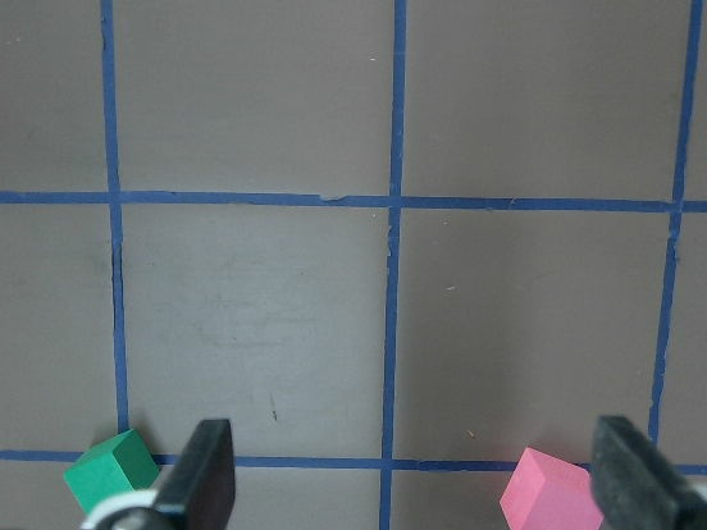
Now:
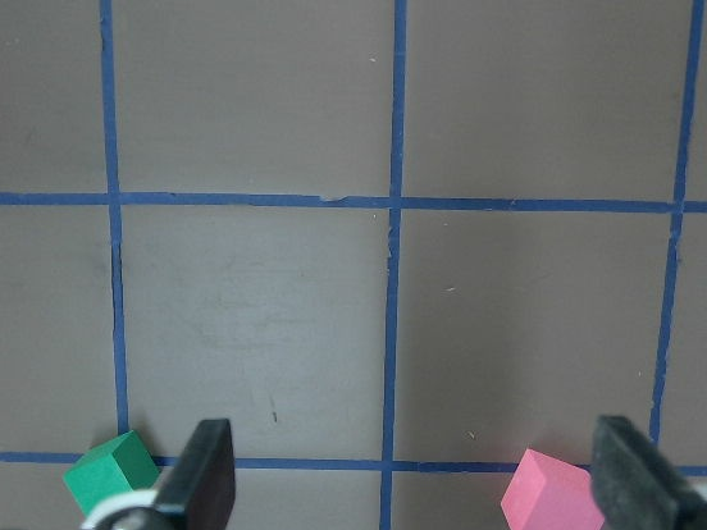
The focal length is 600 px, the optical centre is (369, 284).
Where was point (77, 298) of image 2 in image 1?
[77, 297]
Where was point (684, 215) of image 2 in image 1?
[683, 214]
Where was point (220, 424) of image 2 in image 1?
on the gripper
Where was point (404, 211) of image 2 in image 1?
[403, 210]
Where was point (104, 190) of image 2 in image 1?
[105, 188]
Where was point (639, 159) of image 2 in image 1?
[638, 158]
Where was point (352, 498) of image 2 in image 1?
[352, 497]
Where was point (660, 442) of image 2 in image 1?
[659, 441]
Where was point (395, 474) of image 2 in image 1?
[394, 472]
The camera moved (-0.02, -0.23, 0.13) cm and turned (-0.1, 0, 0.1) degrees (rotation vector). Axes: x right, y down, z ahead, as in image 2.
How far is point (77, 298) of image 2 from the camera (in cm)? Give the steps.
Same point in image 1: (77, 297)
Lens distortion: small
Corrected for the turn = (77, 297) rotated by (0.1, 0, -0.1) degrees = (77, 296)
Shift in y = 296 - 298 = -2 px, too small to triangulate
Depth by eye: about 51.8 cm
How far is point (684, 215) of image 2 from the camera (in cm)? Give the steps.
Same point in image 1: (683, 214)
Lens distortion: small
Corrected for the turn = (683, 214) rotated by (0.1, 0, -0.1) degrees = (683, 212)
Shift in y = 212 - 215 = -3 px, too small to triangulate
Depth by eye: about 50.5 cm
